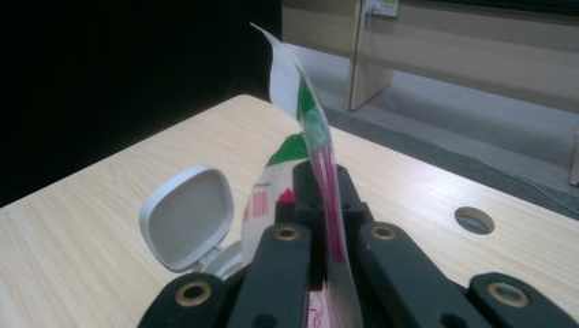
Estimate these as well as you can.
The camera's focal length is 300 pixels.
**Can I get the width of the lid at <186, 215>?**
7.6 cm

**From the camera, how far is the lid at <186, 215>?**
22.4 cm

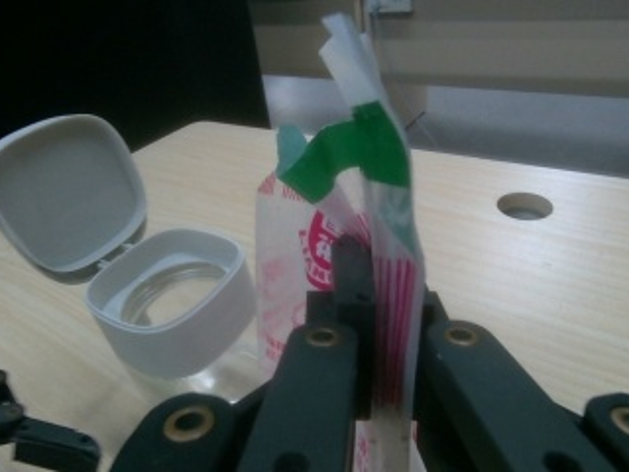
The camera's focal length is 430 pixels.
**From the camera, how far is the lid at <56, 174>?**
21.5 cm

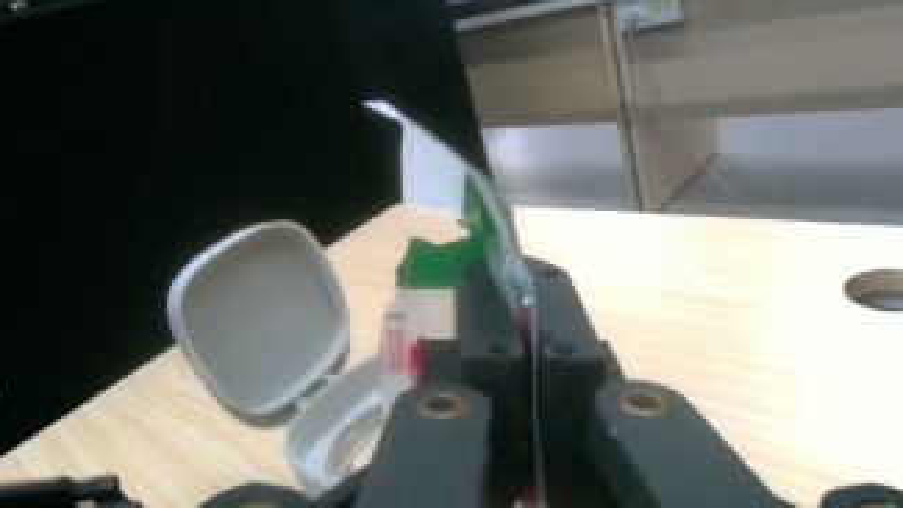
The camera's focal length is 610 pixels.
**From the camera, how far is the lid at <257, 298>?**
25.9 cm

